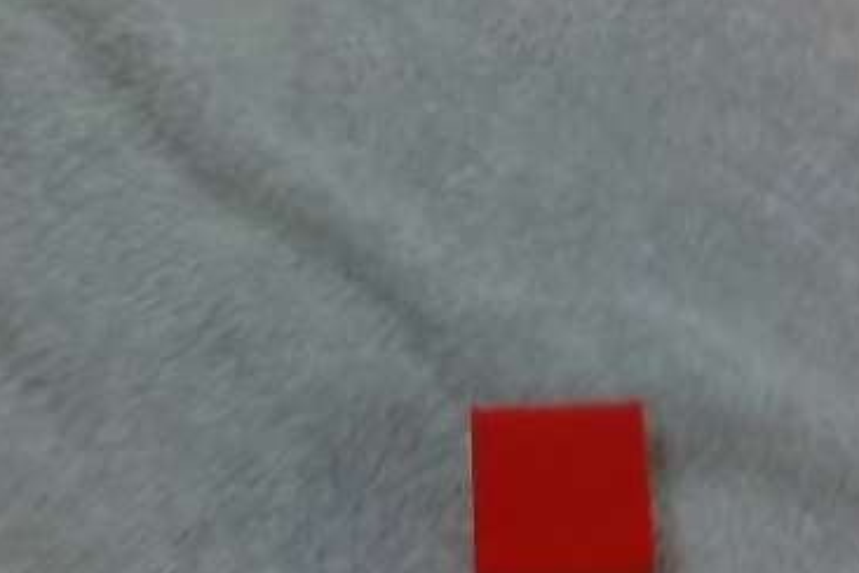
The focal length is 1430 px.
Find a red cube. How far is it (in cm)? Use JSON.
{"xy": [564, 545], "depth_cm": 30.8}
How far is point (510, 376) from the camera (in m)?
0.36
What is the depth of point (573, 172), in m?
0.39
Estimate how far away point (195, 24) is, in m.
0.41
